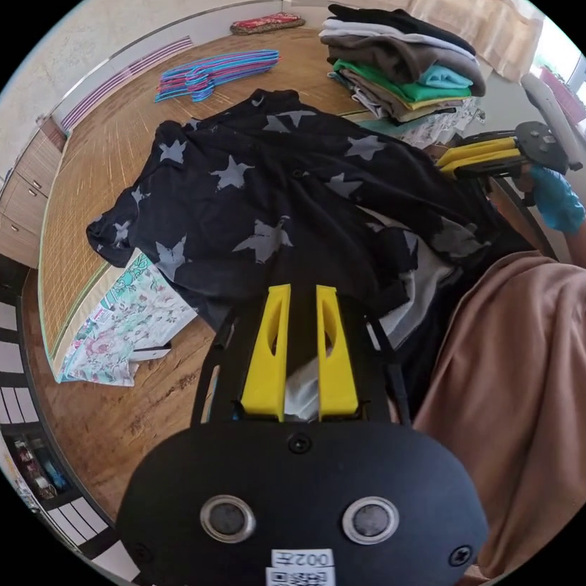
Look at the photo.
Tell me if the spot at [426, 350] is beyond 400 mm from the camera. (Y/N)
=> N
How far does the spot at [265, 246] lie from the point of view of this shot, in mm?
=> 302
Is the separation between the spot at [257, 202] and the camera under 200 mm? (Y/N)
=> N
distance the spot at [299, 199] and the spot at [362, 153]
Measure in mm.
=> 166
